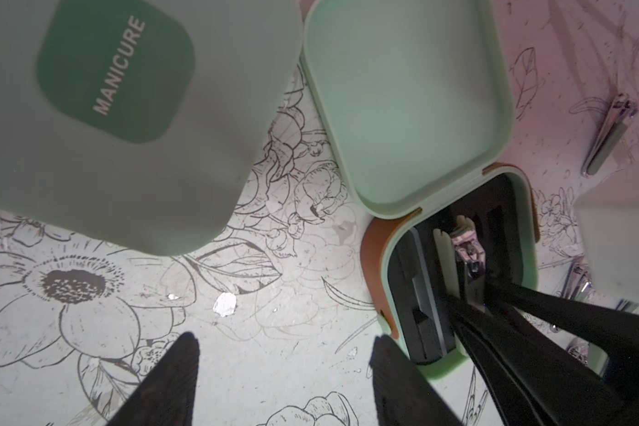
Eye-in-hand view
**In the tool frame, what is the left/right and up/down move toward the dark green label at (117, 58)? Give it in centimetres. Reply in plain English.**
For the TCP to aim directly at the dark green label at (117, 58), the required in-plane correction is 5.3 cm left and 7.6 cm up.

**I need the approach-axis distance from the fingertips to the dark green label at (117, 58). Give it in centimetres. Reply in plain English.**
For the fingertips to be even with the dark green label at (117, 58), the arm must advance 4.0 cm.

